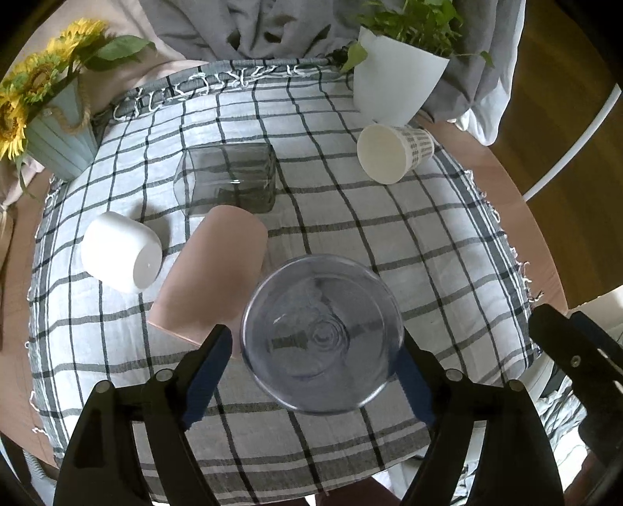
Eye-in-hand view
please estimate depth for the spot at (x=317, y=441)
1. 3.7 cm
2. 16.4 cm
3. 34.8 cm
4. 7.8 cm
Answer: 2.
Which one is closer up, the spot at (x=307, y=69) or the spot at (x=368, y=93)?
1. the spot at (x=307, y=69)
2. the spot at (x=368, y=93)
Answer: 2.
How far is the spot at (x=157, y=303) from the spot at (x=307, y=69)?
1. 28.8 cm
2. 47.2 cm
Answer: 2.
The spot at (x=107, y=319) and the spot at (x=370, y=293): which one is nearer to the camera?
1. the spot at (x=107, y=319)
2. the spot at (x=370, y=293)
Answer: 2.
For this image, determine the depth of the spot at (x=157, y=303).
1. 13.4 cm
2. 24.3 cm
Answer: 1.
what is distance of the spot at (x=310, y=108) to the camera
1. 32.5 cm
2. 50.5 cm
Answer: 1.
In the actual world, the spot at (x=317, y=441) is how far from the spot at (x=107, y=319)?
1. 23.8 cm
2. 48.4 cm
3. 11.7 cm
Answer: 1.
